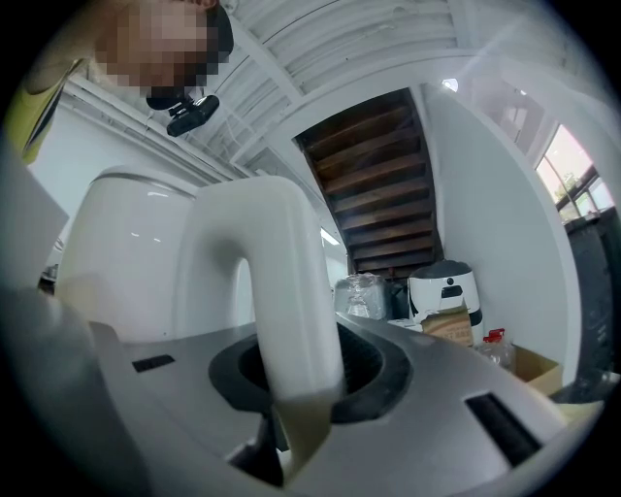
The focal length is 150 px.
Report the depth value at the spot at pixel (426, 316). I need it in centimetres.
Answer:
Around 69.3 cm.
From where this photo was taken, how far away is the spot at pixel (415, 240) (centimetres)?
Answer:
About 183.9 cm.
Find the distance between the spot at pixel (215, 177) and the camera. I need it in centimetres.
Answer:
That's 170.2 cm.
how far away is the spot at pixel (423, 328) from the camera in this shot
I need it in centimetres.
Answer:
That's 68.5 cm.
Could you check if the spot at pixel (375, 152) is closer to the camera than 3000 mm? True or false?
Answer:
True
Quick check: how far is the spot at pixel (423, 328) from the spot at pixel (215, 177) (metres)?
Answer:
Close to 2.661 m.
